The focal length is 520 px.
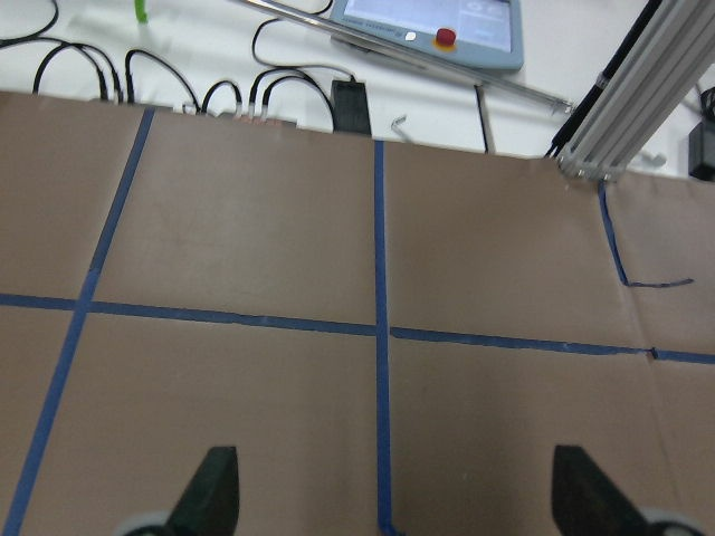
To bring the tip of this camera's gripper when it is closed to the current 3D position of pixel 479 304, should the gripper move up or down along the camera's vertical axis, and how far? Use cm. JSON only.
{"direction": "up", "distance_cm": 2.6}

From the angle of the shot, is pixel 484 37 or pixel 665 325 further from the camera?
pixel 484 37

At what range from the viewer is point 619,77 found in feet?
1.583

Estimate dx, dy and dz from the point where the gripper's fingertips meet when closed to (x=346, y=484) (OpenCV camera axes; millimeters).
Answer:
(-22, 96, 211)

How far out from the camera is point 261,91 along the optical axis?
0.687m

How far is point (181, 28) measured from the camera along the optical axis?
0.730m

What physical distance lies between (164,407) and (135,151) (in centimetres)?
25.9

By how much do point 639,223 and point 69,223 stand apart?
56.5 cm

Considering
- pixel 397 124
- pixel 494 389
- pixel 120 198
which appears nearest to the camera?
pixel 494 389

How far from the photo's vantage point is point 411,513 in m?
0.367

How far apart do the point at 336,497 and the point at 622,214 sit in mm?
424

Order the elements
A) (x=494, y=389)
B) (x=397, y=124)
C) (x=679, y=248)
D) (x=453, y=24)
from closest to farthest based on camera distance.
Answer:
(x=494, y=389) < (x=679, y=248) < (x=397, y=124) < (x=453, y=24)

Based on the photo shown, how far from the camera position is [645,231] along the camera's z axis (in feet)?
1.827

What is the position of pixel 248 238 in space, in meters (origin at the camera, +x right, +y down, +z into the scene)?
(-0.101, -0.029, 0.468)

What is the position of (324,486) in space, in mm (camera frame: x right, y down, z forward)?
(-25, 153, 367)

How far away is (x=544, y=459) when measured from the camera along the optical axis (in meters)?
0.404

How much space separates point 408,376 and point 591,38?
2.597 ft

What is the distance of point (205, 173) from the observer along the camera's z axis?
50.0 cm

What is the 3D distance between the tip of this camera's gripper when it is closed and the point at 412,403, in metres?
0.257

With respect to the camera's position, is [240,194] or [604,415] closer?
[604,415]

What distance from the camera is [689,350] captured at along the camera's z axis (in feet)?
1.588

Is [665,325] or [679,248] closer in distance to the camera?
[665,325]

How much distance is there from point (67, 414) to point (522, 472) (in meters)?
0.336

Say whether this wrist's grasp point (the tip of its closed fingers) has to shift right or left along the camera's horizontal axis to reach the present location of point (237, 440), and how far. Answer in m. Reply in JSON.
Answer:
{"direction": "left", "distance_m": 0.101}

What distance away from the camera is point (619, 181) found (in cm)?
59.1

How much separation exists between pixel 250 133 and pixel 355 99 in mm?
184

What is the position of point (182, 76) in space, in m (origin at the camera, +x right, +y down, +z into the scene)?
(-0.232, -0.254, 0.677)
